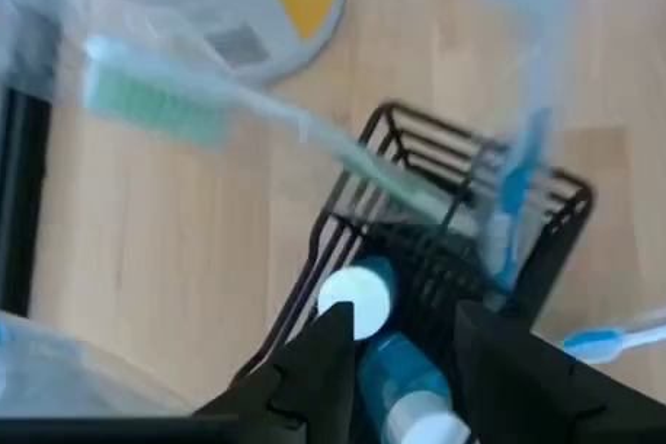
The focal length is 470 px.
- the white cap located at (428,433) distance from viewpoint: 13.7 cm
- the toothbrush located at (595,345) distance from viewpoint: 20.8 cm
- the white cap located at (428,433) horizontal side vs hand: right
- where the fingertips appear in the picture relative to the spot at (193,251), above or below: below
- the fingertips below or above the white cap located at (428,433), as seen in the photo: above
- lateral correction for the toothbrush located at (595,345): right 9.5 cm
